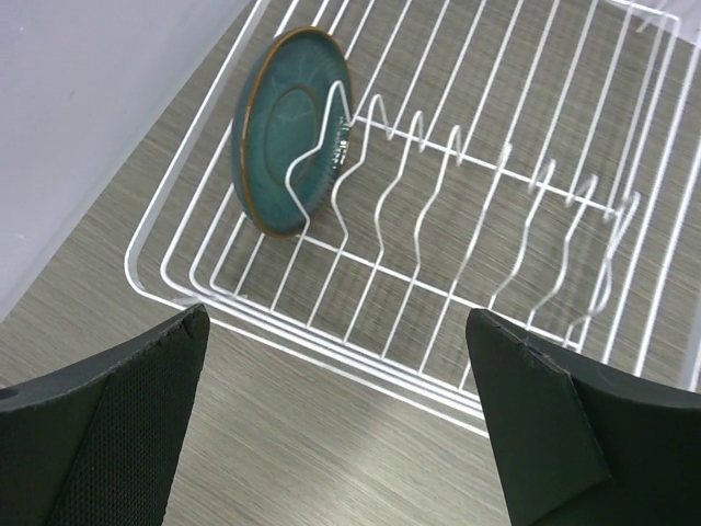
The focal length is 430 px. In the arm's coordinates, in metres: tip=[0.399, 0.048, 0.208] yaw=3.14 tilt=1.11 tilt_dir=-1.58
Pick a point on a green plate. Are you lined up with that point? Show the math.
Green plate: at (280, 106)
Where the gripper would land if lowered straight down: (343, 345)
Offset right in the picture ~ -0.038 m
Offset up in the picture ~ 0.144 m
Picture right, in the arm's axes = (cos(yaw), sin(yaw)) = (cos(3.14), sin(3.14)) = (-1.000, 0.002)
Picture up, in the arm's axes = (-sin(yaw), cos(yaw)) = (-0.002, -1.000)
Move = offset right * picture right + offset up * picture up = -0.038 * (-1.000, 0.002) + 0.144 * (-0.002, -1.000) = (0.038, -0.144) m
Target = tip + move = (0.399, 0.048) + (0.038, -0.144) = (0.437, -0.096) m
Length of the move = sqrt(0.038**2 + (-0.144)**2) = 0.149 m
Lined up (within 0.02 m)? 0.149 >= 0.02, so no
